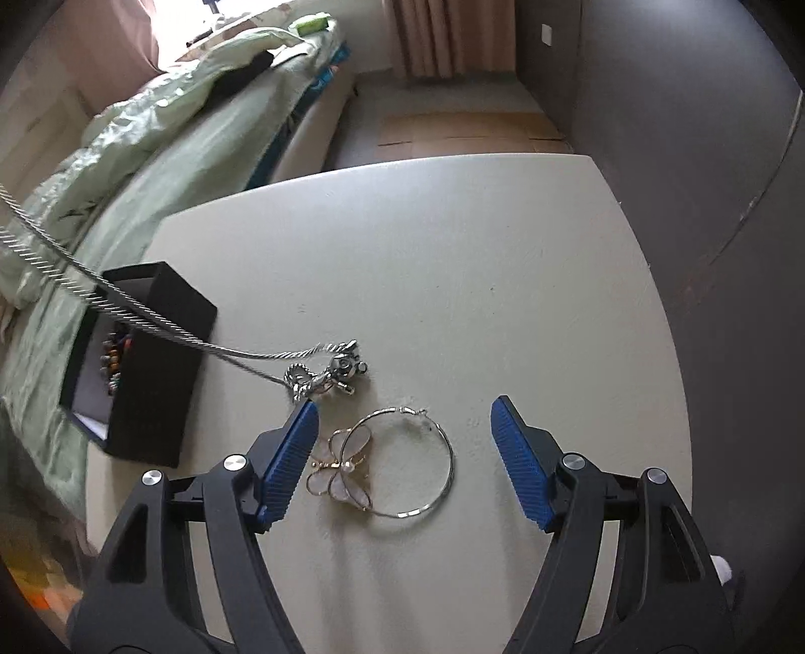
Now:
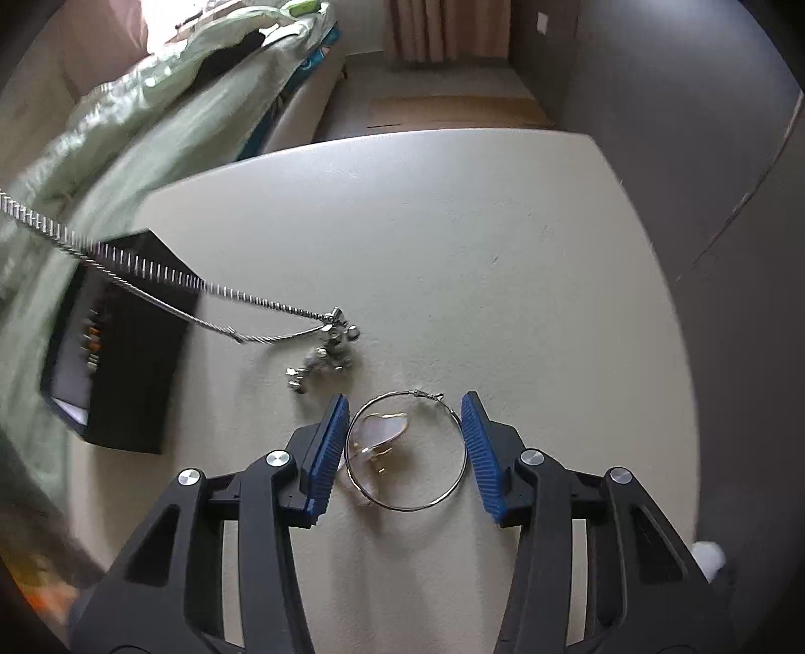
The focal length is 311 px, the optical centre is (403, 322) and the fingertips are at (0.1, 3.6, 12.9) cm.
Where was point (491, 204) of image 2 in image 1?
[492, 230]
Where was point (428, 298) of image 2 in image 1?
[432, 321]
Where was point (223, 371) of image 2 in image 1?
[238, 388]
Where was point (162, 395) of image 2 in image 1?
[181, 411]
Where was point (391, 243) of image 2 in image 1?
[397, 269]
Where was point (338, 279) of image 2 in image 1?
[346, 303]
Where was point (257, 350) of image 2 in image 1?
[269, 370]
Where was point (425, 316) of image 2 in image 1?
[428, 337]
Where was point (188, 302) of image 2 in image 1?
[204, 325]
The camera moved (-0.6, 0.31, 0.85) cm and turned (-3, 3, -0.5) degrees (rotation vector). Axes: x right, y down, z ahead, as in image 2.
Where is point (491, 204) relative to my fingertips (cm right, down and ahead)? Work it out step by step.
Match in image 1: (492, 230)
Lens distortion: too large to triangulate
Estimated depth ≈ 16.6 cm
Right of the camera ≈ 5.1 cm
Down from the camera ≈ -6.9 cm
Offset = (right, down, depth) − fingertips = (5.1, -6.9, 16.6) − (0.1, 3.6, 12.9) = (5.0, -10.5, 3.7) cm
If I closed now, would that point be between the fingertips? no
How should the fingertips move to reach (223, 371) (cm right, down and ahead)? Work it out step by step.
Match in image 1: (238, 388)
Lens distortion: too large to triangulate
Estimated depth ≈ 14.4 cm
Right of the camera ≈ -9.6 cm
Down from the camera ≈ 2.6 cm
Offset = (right, down, depth) − fingertips = (-9.6, 2.6, 14.4) − (0.1, 3.6, 12.9) = (-9.7, -1.0, 1.5) cm
If I closed now, would that point be between the fingertips? no
